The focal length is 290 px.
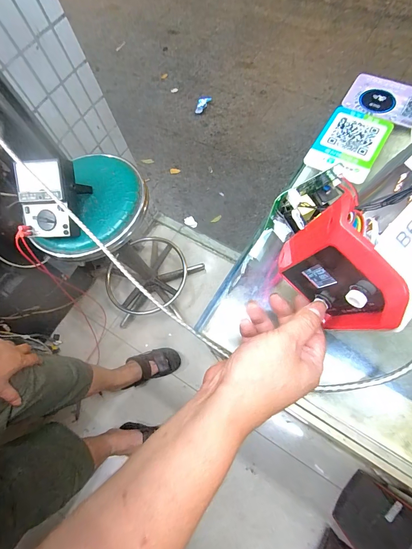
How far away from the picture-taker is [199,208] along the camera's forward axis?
1641 mm

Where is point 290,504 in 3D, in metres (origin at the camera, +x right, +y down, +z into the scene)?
(0.304, 0.823, 1.033)

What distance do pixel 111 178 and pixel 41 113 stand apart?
0.808ft

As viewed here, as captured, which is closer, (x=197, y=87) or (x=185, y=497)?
(x=185, y=497)

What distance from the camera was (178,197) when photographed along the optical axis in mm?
1648

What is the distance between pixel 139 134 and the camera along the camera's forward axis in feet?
6.316

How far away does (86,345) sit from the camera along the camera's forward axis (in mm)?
1306

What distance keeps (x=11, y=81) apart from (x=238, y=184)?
1.200 meters

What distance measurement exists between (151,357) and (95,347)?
28.9 cm

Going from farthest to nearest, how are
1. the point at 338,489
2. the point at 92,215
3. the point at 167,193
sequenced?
the point at 167,193 > the point at 338,489 > the point at 92,215

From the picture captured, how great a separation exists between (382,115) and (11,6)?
74.2 cm

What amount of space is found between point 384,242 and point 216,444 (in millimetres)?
187

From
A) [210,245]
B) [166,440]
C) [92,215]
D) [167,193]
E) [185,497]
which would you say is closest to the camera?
[185,497]

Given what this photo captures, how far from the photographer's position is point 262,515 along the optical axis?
3.421 ft

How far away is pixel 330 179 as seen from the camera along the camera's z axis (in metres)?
0.310

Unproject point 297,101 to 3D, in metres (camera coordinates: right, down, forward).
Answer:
(0.598, -1.129, 1.884)

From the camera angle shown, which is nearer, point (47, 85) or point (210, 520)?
point (47, 85)

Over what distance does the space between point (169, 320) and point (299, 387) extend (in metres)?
1.072

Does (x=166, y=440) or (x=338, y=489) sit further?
(x=338, y=489)

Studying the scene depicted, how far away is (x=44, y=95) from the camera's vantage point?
0.724 meters

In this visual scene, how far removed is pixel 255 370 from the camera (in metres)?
0.230

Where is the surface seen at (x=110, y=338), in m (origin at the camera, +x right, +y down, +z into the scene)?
(-0.429, 0.290, 1.299)

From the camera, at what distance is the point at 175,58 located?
2165 millimetres
